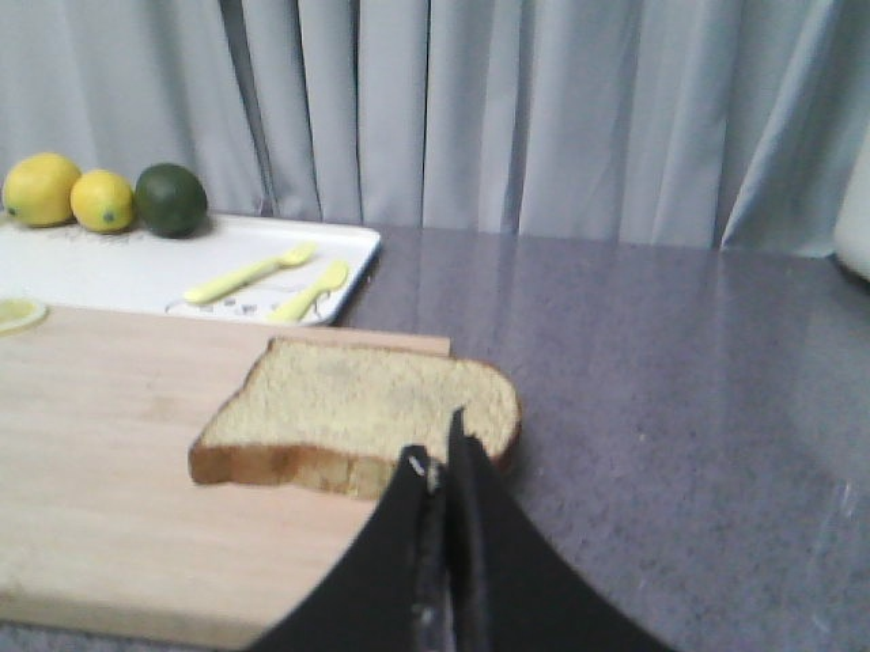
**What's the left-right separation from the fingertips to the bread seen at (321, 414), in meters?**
left 0.056 meters

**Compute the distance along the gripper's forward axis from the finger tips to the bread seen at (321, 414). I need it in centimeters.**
17.9 centimeters

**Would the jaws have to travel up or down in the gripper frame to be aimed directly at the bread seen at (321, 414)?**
down

